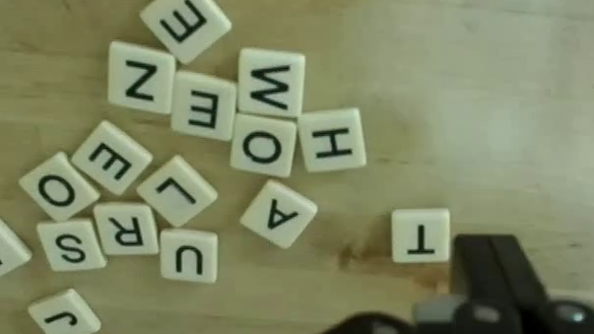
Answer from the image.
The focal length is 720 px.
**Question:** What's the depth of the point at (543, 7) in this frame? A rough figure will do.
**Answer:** Depth: 20 cm.

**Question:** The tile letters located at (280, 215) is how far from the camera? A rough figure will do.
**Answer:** Somewhere near 23 cm.

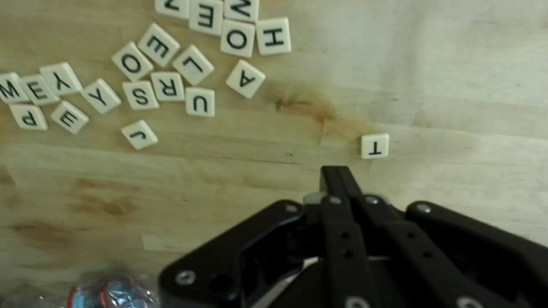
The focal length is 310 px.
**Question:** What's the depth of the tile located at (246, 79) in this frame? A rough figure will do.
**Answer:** Depth: 20 cm.

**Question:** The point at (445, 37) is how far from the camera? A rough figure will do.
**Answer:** Somewhere near 18 cm.

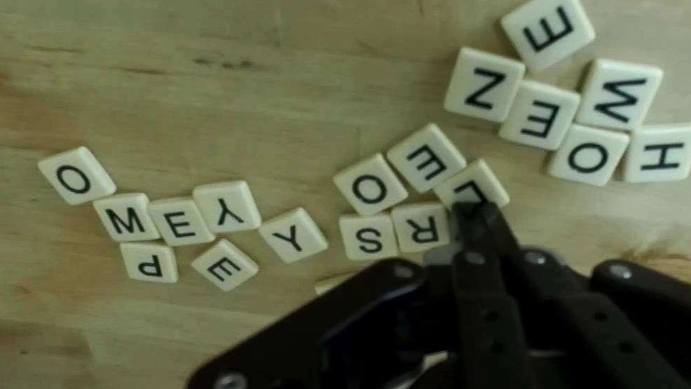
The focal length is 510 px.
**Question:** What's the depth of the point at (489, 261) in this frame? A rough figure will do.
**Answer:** Depth: 13 cm.

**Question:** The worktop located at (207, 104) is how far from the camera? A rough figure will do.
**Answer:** Somewhere near 16 cm.

